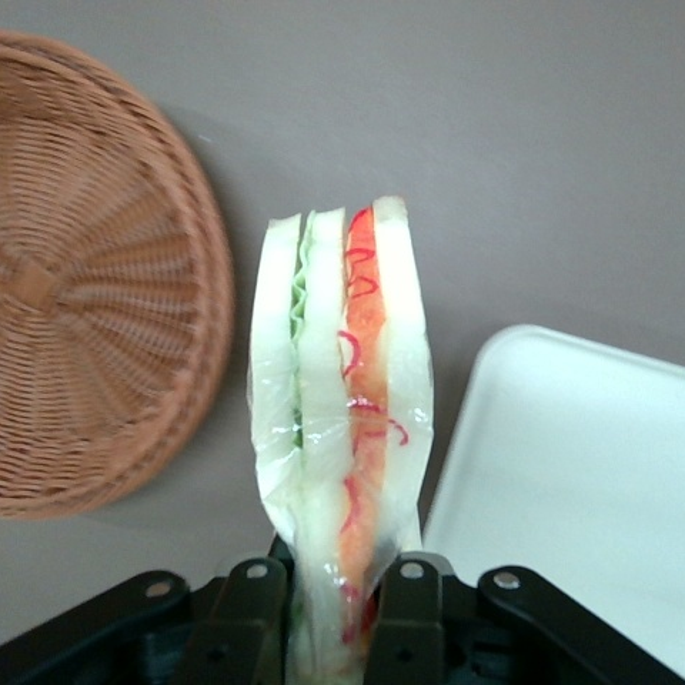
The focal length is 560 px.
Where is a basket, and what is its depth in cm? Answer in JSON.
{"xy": [53, 286], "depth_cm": 36.8}
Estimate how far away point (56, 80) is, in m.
0.319
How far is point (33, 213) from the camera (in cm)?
36.4
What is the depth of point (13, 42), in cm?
30.7
